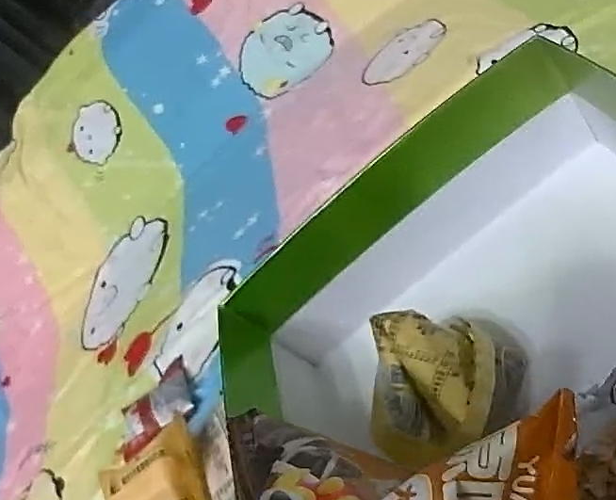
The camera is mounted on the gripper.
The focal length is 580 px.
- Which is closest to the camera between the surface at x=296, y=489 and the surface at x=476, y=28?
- the surface at x=296, y=489
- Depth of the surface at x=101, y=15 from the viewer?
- 68.8 centimetres
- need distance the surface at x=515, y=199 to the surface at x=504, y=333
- 7.5 centimetres
